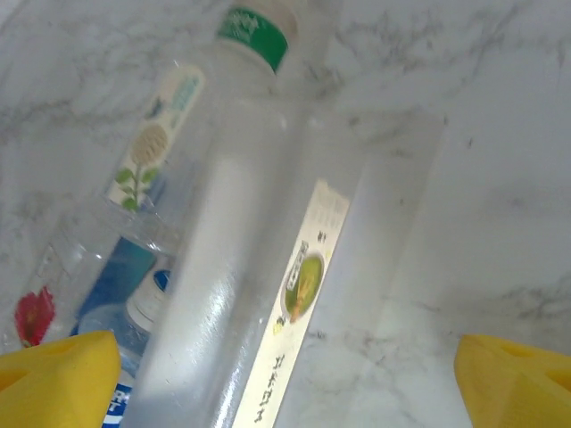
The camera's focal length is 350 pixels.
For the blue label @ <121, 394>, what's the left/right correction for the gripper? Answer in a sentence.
That's 8.0cm to the left.
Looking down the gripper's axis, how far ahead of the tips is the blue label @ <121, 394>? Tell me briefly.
About 4.6cm.
